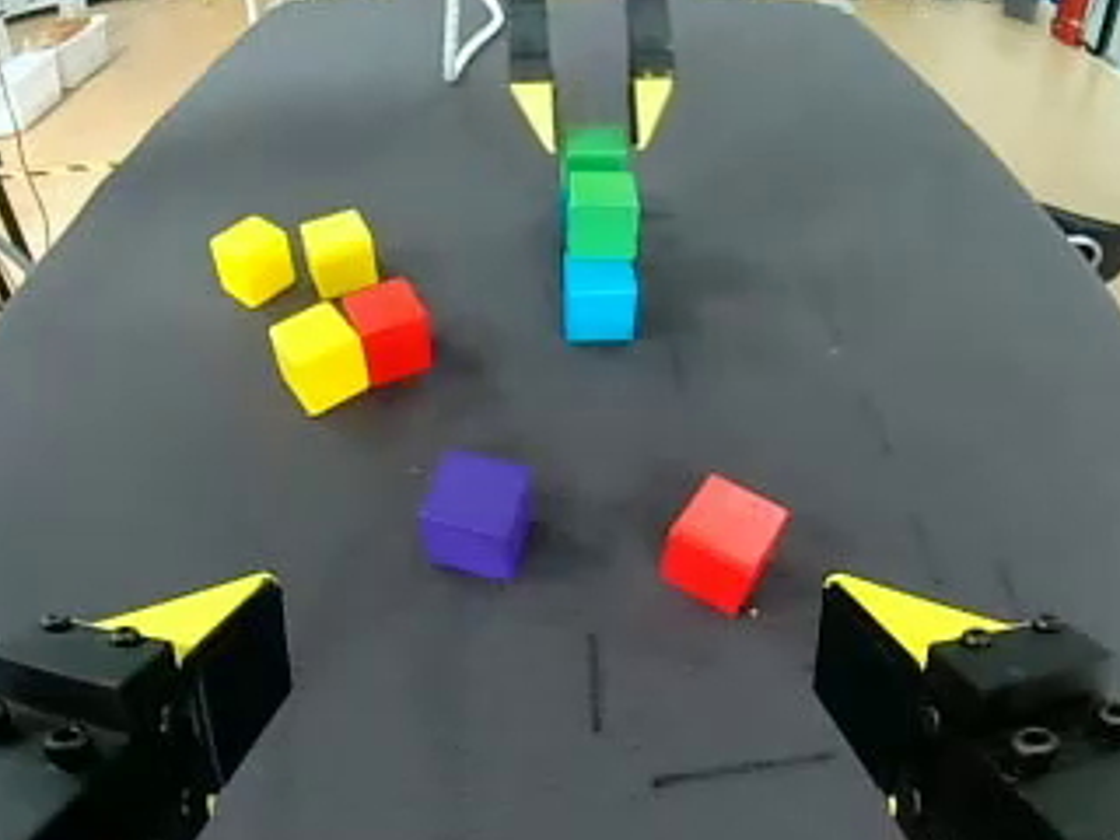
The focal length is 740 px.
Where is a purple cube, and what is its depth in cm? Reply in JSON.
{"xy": [474, 519], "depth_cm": 22.7}
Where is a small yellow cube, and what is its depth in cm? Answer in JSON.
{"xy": [257, 274], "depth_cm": 34.2}
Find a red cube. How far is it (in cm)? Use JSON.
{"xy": [722, 544], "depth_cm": 22.0}
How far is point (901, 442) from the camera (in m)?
0.29
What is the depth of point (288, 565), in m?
0.24
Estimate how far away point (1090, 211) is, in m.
1.99
